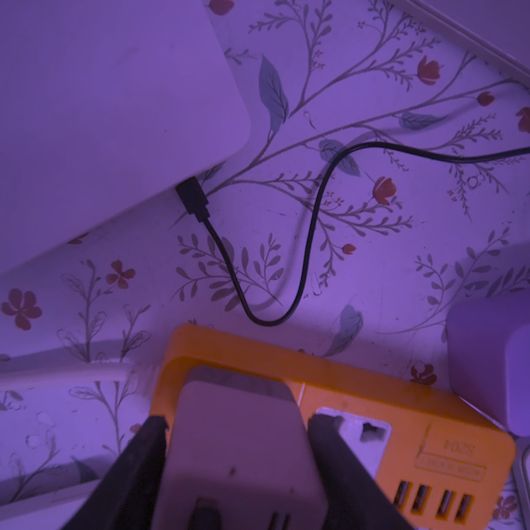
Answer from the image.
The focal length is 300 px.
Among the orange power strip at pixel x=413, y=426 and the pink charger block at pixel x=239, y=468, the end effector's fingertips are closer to the pink charger block.
